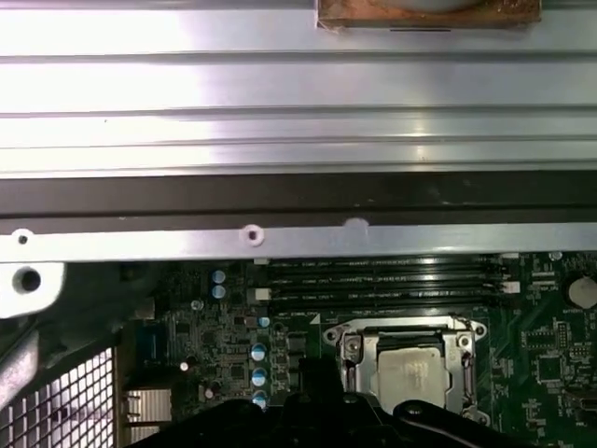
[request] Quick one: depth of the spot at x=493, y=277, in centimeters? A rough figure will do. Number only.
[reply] 22
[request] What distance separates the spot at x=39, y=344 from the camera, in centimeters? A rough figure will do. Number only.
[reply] 10
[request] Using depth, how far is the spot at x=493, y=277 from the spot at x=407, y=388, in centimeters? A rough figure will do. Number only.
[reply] 9
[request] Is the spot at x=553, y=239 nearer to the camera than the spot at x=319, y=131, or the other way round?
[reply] spot at x=553, y=239
